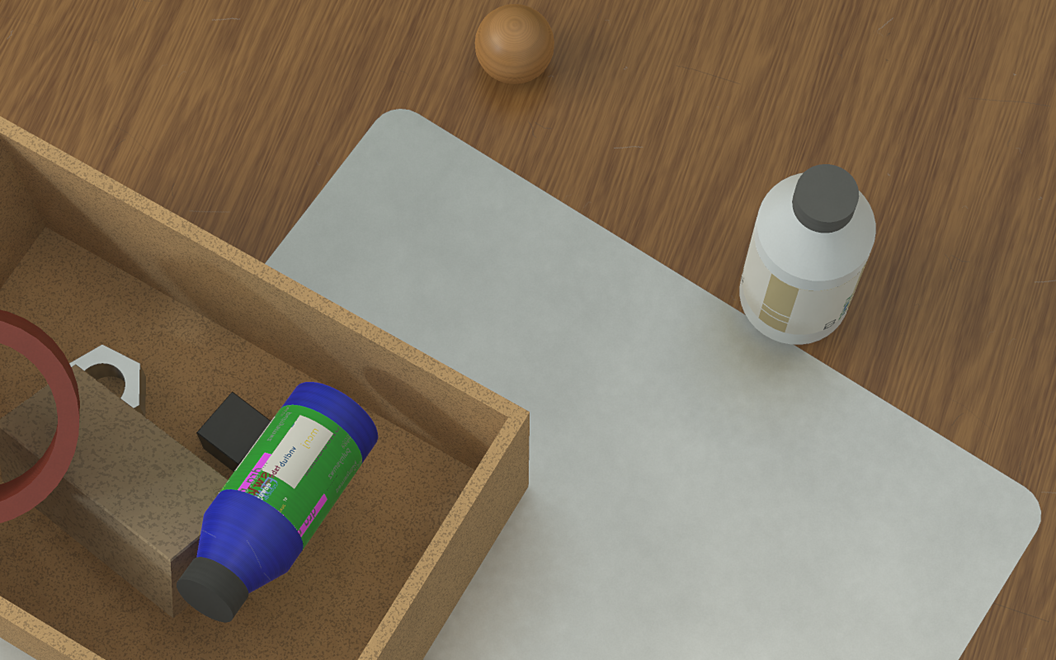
<question>distance camera the block at (232,431)
I need it in cm. Answer in a sentence.</question>
<answer>I'd estimate 107.4 centimeters.</answer>
<question>distance camera the box at (118,487)
I need it in cm. Answer in a sentence.</question>
<answer>I'd estimate 101.1 centimeters.</answer>
<question>distance camera the bottle at (277,498)
I need it in cm. Answer in a sentence.</question>
<answer>I'd estimate 97.3 centimeters.</answer>
